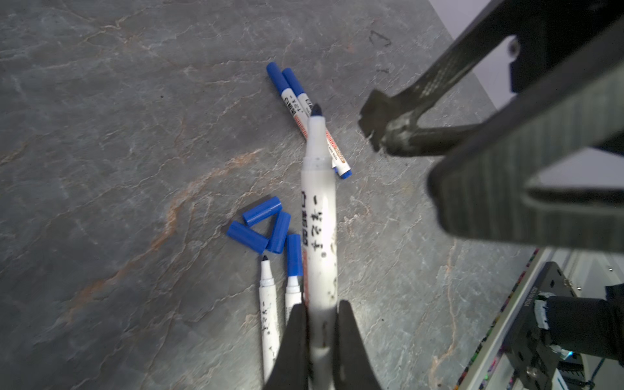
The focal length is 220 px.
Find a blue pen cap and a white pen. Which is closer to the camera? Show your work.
Blue pen cap: at (280, 228), depth ≈ 19.5 cm
White pen: at (319, 251), depth ≈ 8.4 cm
Comparison: 8.4 < 19.5
Closer: white pen
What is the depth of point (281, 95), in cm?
24.5
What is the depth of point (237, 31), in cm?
25.6
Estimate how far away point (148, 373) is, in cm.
14.6
